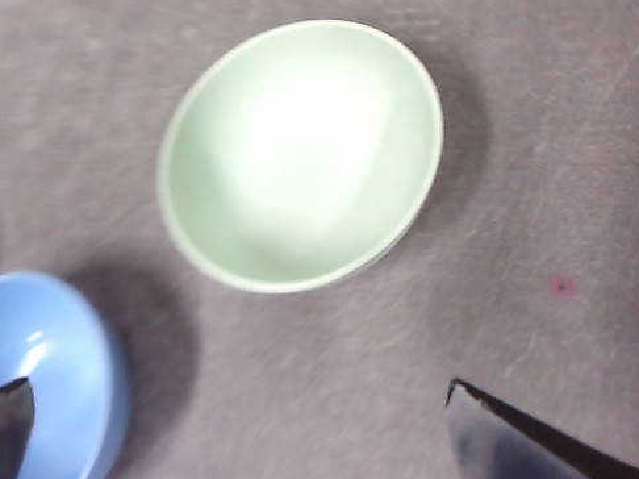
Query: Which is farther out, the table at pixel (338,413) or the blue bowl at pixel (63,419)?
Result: The blue bowl, it's more distant.
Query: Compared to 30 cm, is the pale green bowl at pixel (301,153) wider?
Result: no
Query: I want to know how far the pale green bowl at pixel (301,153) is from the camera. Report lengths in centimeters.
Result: About 33.3 cm from the camera.
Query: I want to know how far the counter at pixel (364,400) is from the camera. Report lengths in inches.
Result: Approximately 11.4 in.
